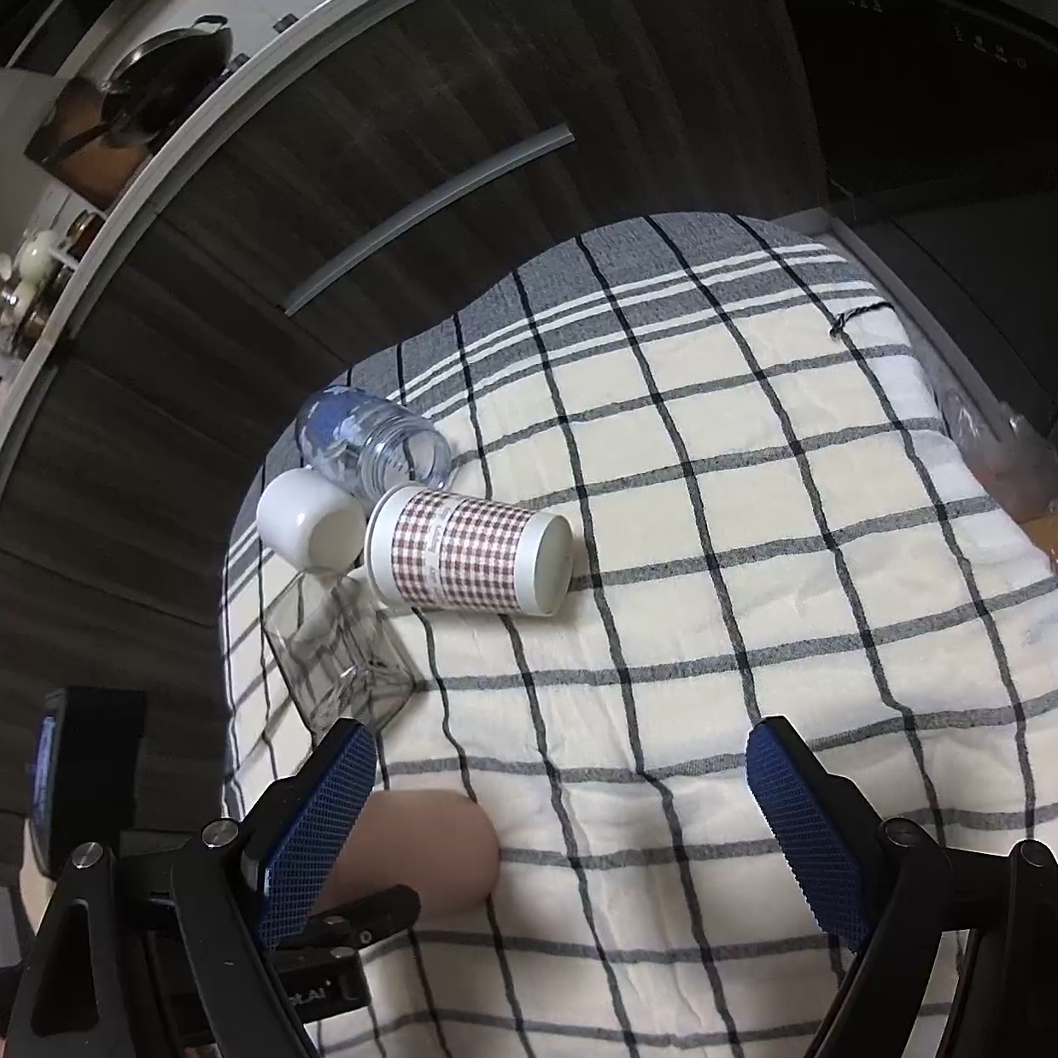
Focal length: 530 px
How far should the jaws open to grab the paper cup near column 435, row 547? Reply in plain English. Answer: In reality, the paper cup near column 435, row 547 is 5.6 centimetres wide.
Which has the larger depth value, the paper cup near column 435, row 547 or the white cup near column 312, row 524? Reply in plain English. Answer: When the paper cup near column 435, row 547 and the white cup near column 312, row 524 are compared by camera distance, the farther is the white cup.
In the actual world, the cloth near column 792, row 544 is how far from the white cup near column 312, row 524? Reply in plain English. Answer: The vector from the cloth near column 792, row 544 to the white cup near column 312, row 524 has a length of 28.7 centimetres.
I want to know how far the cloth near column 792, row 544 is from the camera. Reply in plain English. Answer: Along the camera's viewing axis, the cloth near column 792, row 544 is 23.9 centimetres out.
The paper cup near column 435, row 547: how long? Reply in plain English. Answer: In the real world, the longest dimension of the paper cup near column 435, row 547 is about 10.8 centimetres.
